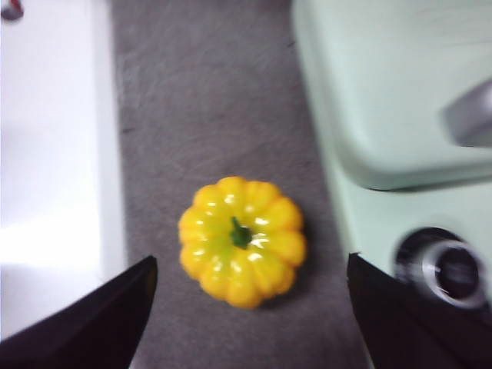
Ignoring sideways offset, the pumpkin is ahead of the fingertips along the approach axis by 7 cm.
